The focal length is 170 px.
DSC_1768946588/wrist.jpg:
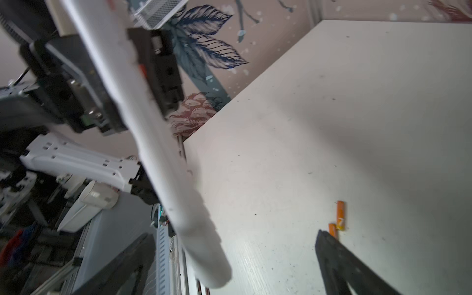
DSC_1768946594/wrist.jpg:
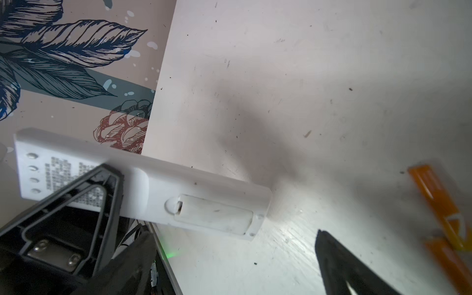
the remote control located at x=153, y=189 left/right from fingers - 6 centimetres left
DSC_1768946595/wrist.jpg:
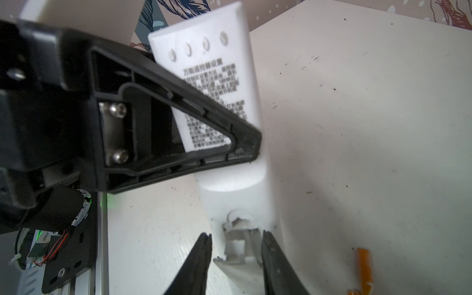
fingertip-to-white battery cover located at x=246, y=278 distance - 3 centimetres
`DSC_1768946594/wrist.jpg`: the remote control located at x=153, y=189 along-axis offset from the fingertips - 3 centimetres
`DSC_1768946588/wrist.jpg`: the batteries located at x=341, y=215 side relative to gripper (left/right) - right
